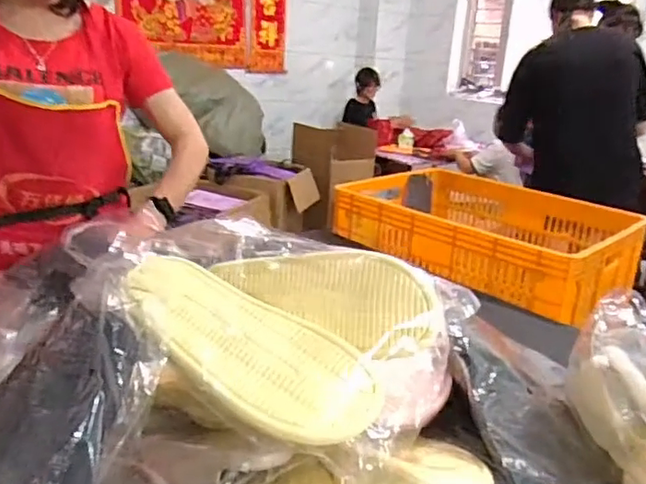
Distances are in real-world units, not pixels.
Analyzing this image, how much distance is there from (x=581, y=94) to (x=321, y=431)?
75.57 inches

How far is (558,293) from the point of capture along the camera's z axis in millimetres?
1073

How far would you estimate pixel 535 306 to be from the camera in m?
1.111

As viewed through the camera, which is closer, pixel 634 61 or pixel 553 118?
pixel 634 61

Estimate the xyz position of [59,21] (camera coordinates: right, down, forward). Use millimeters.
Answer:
(-445, -374, 1000)

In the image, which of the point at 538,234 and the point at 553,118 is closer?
the point at 538,234

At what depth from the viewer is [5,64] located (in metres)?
0.944

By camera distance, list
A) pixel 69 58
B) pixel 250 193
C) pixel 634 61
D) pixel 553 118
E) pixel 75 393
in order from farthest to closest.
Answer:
pixel 250 193 → pixel 553 118 → pixel 634 61 → pixel 69 58 → pixel 75 393

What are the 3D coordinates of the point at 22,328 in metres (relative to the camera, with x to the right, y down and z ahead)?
(-0.399, 0.115, 0.790)

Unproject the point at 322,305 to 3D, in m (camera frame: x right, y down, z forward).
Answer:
(0.000, 0.060, 0.545)

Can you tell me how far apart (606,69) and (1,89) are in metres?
1.806

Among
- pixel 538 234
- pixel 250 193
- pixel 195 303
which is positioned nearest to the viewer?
pixel 195 303

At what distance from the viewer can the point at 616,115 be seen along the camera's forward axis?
1.920m

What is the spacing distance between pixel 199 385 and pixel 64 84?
71.4 centimetres

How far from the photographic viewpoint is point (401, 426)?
46.8cm

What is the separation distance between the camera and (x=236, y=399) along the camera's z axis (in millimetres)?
472

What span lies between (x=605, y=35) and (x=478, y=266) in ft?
3.844

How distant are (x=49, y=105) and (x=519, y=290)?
91.7cm

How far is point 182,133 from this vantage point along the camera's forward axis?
1119mm

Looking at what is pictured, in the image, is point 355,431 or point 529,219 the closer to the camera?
point 355,431

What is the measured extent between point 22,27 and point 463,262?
0.923m

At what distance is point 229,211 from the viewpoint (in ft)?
8.713

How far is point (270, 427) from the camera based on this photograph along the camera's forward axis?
0.465 meters
